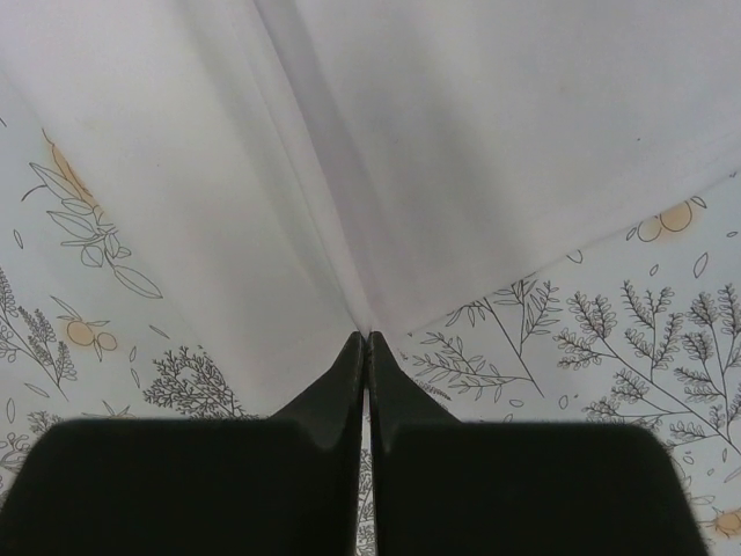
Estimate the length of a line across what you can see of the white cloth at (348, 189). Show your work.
Actual span ~ 21.8 cm
Opposite edges: (93, 189), (696, 189)
Apparent span = 696 - 93 = 603 px
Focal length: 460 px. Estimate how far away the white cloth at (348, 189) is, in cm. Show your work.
Depth = focal length * actual span / apparent span = 460 * 21.8 / 603 = 16.6 cm
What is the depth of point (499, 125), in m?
0.154
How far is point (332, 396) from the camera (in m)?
0.091
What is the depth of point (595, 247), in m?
0.170
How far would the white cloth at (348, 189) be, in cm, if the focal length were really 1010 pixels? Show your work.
Depth = focal length * actual span / apparent span = 1010 * 21.8 / 603 = 36.5 cm
